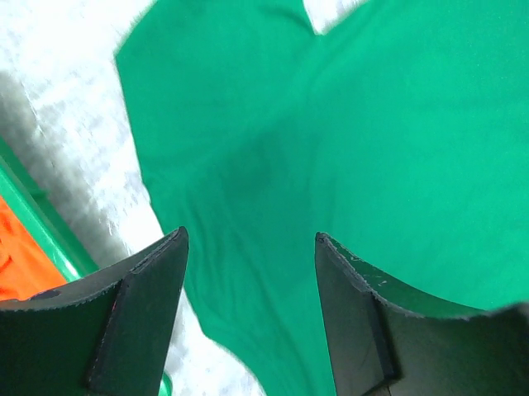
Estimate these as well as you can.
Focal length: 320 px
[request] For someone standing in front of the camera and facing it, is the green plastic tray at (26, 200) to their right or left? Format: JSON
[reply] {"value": "right"}
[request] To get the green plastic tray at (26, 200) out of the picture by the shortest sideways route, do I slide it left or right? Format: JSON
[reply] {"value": "left"}
